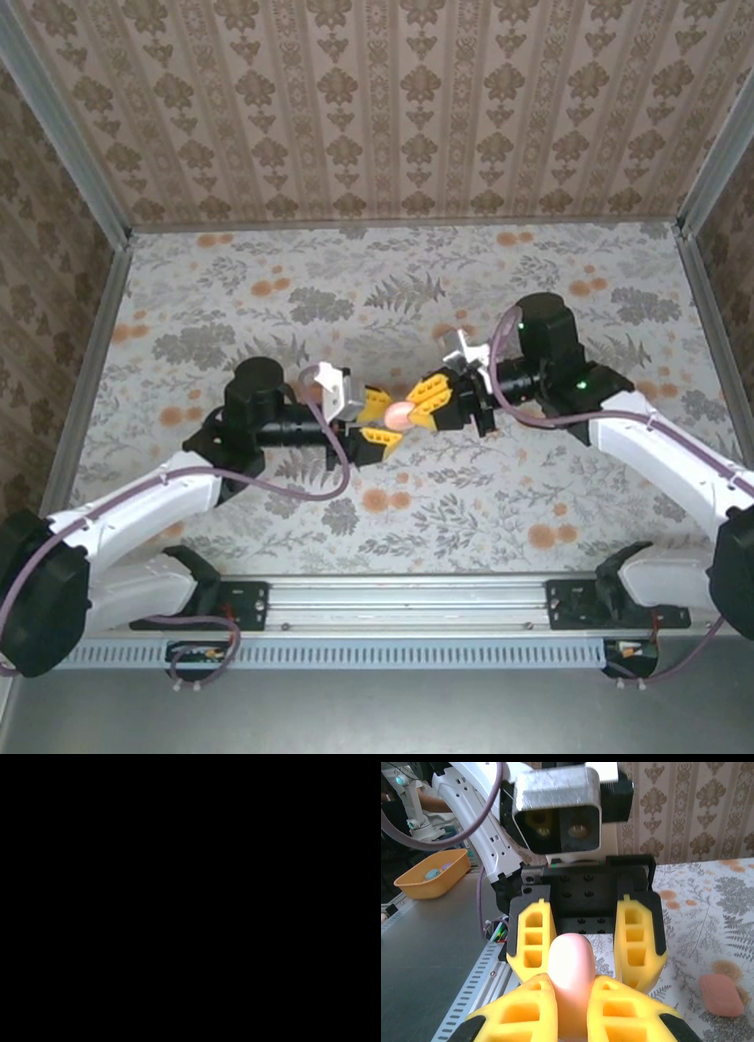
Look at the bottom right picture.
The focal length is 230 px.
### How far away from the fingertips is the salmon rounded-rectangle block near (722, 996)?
Roughly 0.311 metres

